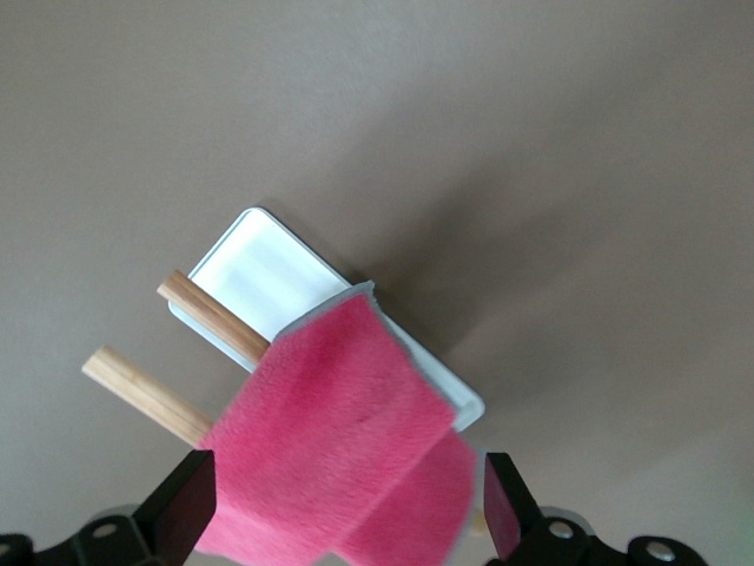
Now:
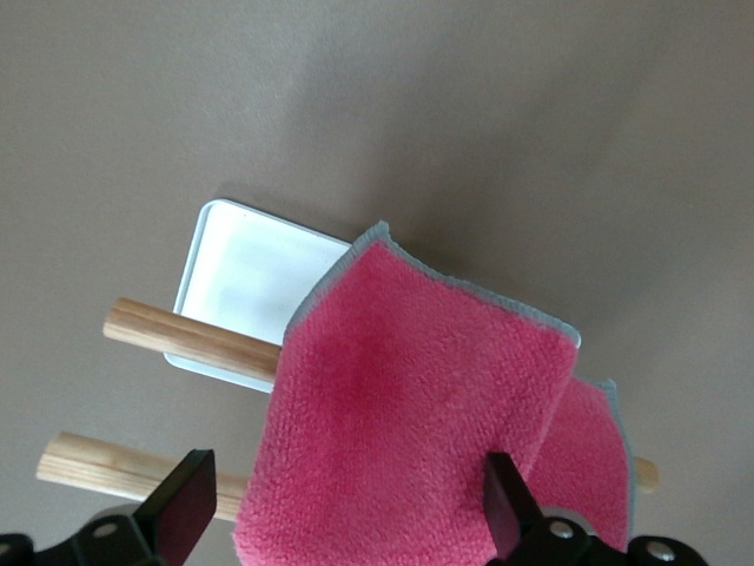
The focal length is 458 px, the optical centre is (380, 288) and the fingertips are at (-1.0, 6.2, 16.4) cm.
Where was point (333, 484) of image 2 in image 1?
[269, 447]
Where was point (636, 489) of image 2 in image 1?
[467, 529]
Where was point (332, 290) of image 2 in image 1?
[318, 319]
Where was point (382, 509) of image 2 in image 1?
[293, 475]
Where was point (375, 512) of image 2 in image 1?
[288, 475]
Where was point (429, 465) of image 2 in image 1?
[334, 458]
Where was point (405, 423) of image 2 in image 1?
[330, 425]
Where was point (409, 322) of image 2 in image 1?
[360, 358]
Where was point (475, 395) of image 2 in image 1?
[381, 425]
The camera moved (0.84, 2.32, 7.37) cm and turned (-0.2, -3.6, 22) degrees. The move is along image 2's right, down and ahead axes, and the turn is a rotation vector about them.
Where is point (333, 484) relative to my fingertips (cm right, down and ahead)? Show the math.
Match in image 1: (269, 447)
Lens distortion: small
With the camera's turn undone = (269, 447) rotated by (0.2, 3.6, -22) degrees = (365, 468)
Shift in x = 365 - 333 = 32 px
Pixels from centre = 365 - 380 = -15 px
Depth = (focal length * move right - pixels from centre * move ahead) / shift = (458 * 0.84 - (-15) * 7.37) / 32 = (384.72 - (-110.55)) / 32 = 495.27 / 32 = 15.5 cm
Right of the camera = (x - centre x) * depth / focal length = (333 - 380) * 15.5 / 458 = -1.6 cm
Down from the camera = (y - centre y) * depth / focal length = (484 - 288) * 15.5 / 458 = 6.6 cm
From the fingertips = (right, down, depth) - fingertips = (-1.6, 6.6, 15.5) - (-1.0, 6.2, 16.4) = (-0.6, 0.4, -0.9) cm
Between the fingers? yes
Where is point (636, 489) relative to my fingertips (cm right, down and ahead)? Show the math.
Match in image 1: (467, 529)
Lens distortion: small
With the camera's turn undone = (467, 529) rotated by (0.2, 3.6, -22) degrees = (582, 475)
Shift in x = 582 - 636 = -54 px
Pixels from centre = 582 - 380 = 202 px
Depth = (focal length * move right - pixels from centre * move ahead) / shift = (458 * 0.84 - 202 * 7.37) / (-54) = (384.72 - 1488.74) / (-54) = -1104.02 / (-54) = 20.4 cm
Right of the camera ~ 11.5 cm
Down from the camera ~ 9.1 cm
From the fingertips = (right, down, depth) - fingertips = (11.5, 9.1, 20.4) - (-1.0, 6.2, 16.4) = (12.5, 2.9, 4.0) cm
Between the fingers? no
